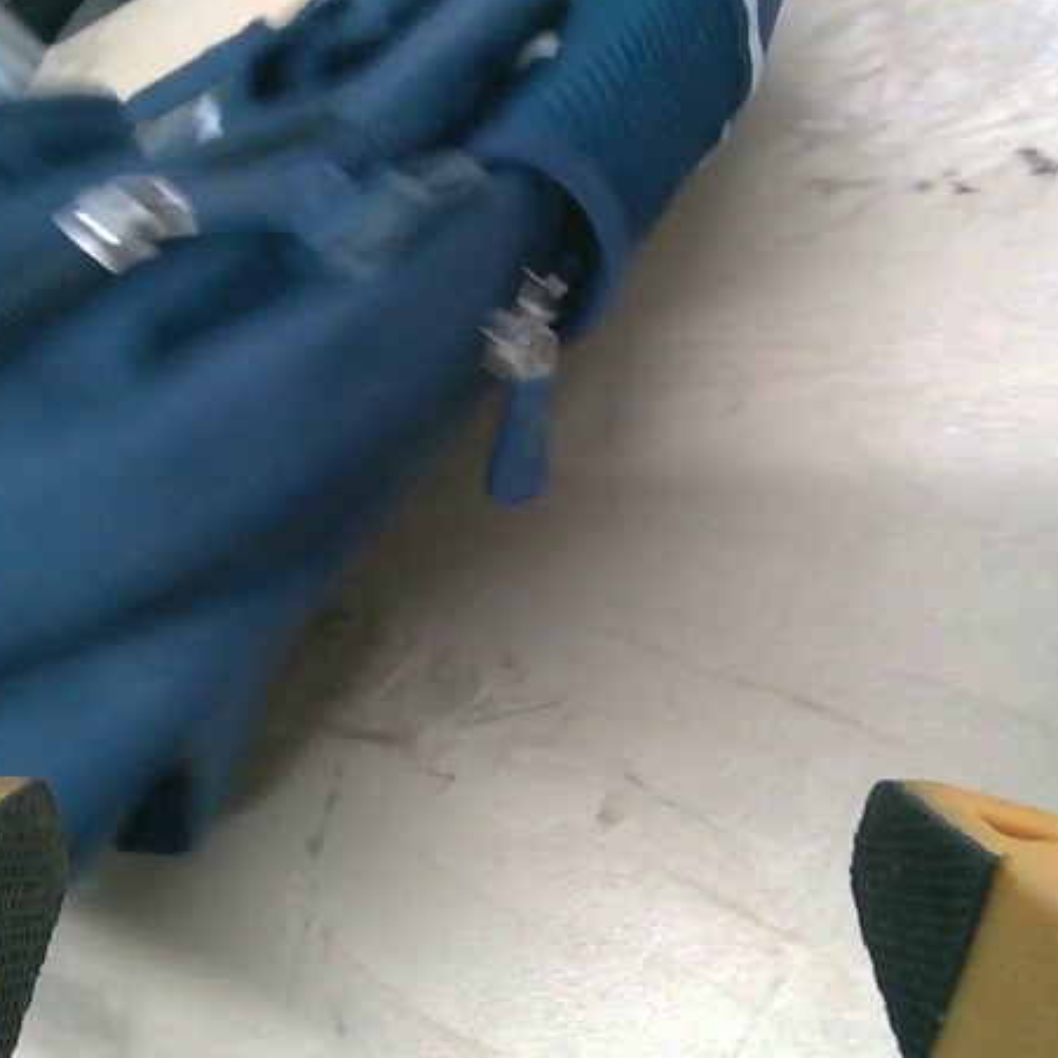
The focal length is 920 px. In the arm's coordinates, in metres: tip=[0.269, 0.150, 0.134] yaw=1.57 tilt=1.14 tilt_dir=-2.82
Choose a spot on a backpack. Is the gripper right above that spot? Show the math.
Backpack: at (83, 376)
Spot straight below the gripper: (815, 954)
Gap right in the picture ≈ -0.081 m
Gap up in the picture ≈ 0.094 m
Picture right, in the arm's axes = (cos(yaw), sin(yaw)) = (cos(1.57), sin(1.57)) = (0.001, 1.000)
Picture up, in the arm's axes = (-sin(yaw), cos(yaw)) = (-1.000, 0.001)
Move = gap right × picture right + gap up × picture up = -0.081 × (0.001, 1.000) + 0.094 × (-1.000, 0.001) = (-0.094, -0.081) m
New position = tip + move = (0.269, 0.150) + (-0.094, -0.081) = (0.175, 0.069) m
Length of the move = √((-0.094)² + (-0.081)²) = 0.124 m
Lined up (within 0.02 m)? 0.124 ≥ 0.02, so no
